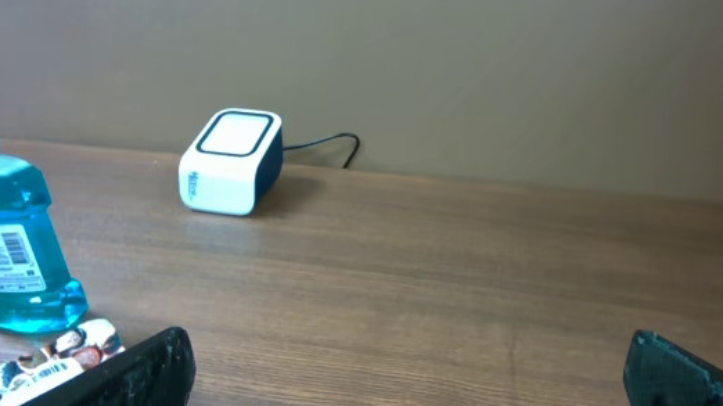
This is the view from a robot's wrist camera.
**Question:** From the gripper's perspective, how far above or below its aim is the small packet located at (13,383)? Answer in a sentence.
**Answer:** According to the wrist camera, the small packet located at (13,383) sits relative to the claw's center line at 14.9 centimeters down.

**Question:** Compared with the jaws, is the small packet located at (13,383) on the left or the right? Answer in a sentence.
**Answer:** With respect to the fingers, the small packet located at (13,383) is located on the left.

**Question:** Advance the TCP 20 centimeters along its approach direction: would it remain short of the small packet located at (13,383)? Reply YES or NO.
**Answer:** NO

**Question:** Which way is the white label located at (6,272) from the fingertips, left or right, and how far? Answer in a sentence.
**Answer:** To line the gripper up with the white label located at (6,272), it needs to move 28.0 centimeters to the left.

**Question:** if the hand moves 7.7 centimeters straight ahead, does it still fall short of the white label located at (6,272)
Reply YES or NO.
**Answer:** YES

